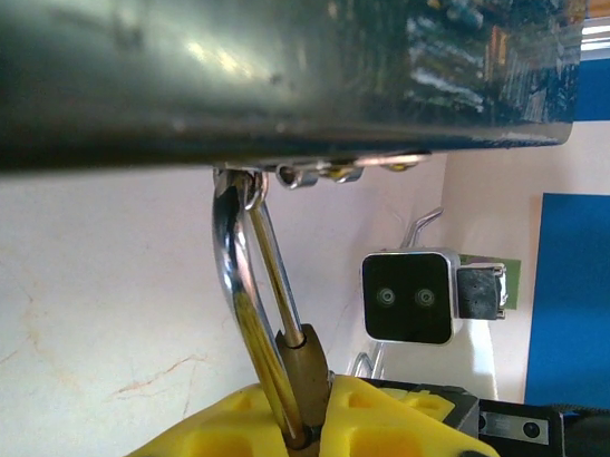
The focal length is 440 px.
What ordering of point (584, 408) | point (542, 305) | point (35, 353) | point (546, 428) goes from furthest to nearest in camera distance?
1. point (542, 305)
2. point (584, 408)
3. point (546, 428)
4. point (35, 353)

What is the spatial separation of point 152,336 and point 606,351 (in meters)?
0.600

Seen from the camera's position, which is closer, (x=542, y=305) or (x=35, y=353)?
(x=35, y=353)

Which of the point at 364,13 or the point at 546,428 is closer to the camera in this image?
the point at 364,13

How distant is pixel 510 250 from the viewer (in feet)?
2.055

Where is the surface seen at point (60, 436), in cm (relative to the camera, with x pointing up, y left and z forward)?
(-5.9, 7.0, 12.1)

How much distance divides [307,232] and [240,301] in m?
0.181

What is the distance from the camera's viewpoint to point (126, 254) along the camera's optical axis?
0.138 m

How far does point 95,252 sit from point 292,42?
10.6 centimetres

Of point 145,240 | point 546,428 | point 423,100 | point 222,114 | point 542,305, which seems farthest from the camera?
point 542,305

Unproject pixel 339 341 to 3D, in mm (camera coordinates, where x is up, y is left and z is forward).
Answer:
(-80, -24, 308)

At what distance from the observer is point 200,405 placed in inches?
6.90

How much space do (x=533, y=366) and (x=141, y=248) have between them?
587 millimetres

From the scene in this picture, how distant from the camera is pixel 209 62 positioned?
0.038 m

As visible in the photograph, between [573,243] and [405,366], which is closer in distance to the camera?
[405,366]

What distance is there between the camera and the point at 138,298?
144 millimetres

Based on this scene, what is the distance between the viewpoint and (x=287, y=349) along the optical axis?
0.279 feet

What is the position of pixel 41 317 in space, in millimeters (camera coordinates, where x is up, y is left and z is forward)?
(-24, 70, 114)

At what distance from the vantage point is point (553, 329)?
578mm

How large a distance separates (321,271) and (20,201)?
18.6 cm

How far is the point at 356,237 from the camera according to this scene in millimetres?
322

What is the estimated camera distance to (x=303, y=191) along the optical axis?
0.242 metres

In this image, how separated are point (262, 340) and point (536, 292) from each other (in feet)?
2.040
